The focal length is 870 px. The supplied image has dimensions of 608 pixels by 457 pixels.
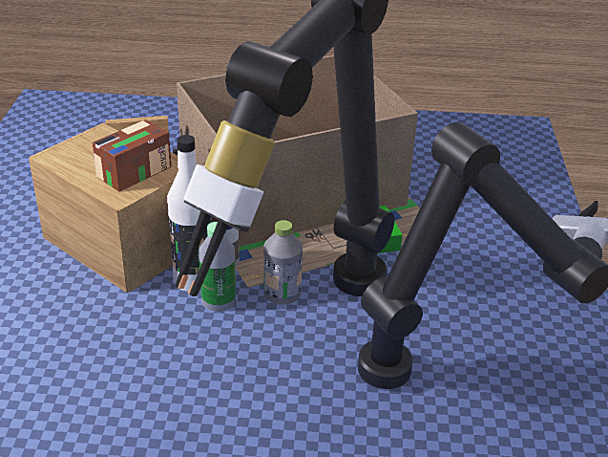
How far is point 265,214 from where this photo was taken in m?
1.69

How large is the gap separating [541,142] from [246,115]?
1.18m

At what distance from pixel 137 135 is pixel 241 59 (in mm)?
516

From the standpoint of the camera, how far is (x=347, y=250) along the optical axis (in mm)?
1581

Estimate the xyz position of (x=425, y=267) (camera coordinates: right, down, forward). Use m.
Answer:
(0.182, 0.058, 1.311)

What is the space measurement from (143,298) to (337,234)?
14.60 inches

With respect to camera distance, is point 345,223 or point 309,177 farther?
point 309,177

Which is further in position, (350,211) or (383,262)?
(383,262)

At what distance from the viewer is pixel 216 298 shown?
1537 mm

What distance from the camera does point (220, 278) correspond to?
151.1 centimetres

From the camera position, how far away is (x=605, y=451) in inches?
52.21

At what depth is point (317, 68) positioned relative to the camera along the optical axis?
6.276ft

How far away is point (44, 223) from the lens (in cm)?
168.3

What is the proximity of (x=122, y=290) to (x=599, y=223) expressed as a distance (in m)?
0.84

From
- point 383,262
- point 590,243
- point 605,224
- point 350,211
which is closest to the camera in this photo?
point 590,243

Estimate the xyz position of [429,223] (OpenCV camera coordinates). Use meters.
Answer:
(0.184, -0.008, 1.281)

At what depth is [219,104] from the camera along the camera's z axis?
1858 millimetres
